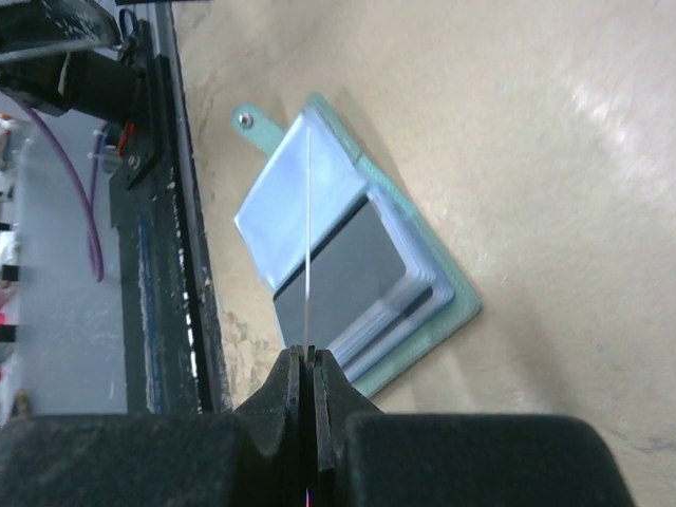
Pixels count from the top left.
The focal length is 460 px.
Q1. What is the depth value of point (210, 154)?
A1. about 378 mm

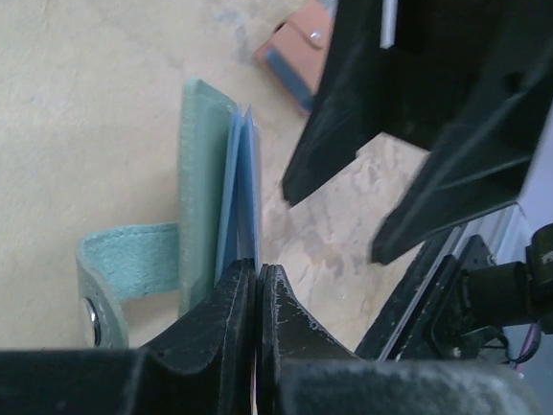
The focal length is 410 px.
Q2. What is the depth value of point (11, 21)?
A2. about 228 mm

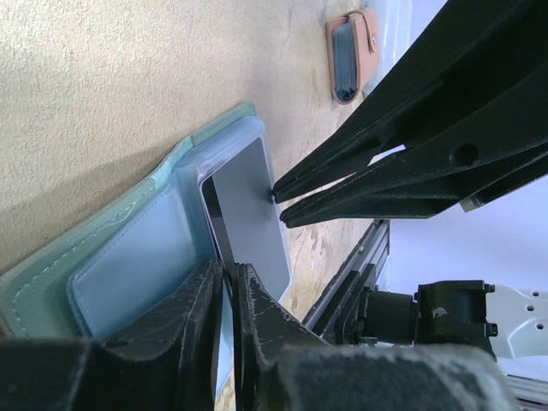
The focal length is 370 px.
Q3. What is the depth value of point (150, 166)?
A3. about 137 mm

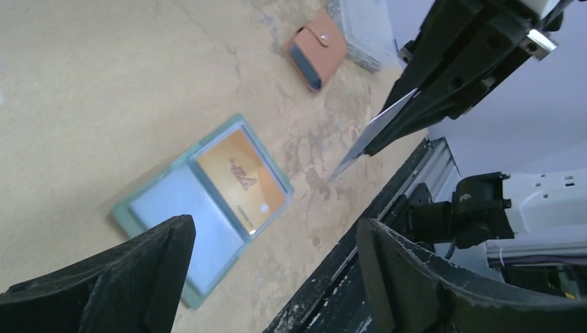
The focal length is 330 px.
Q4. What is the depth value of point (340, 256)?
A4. about 403 mm

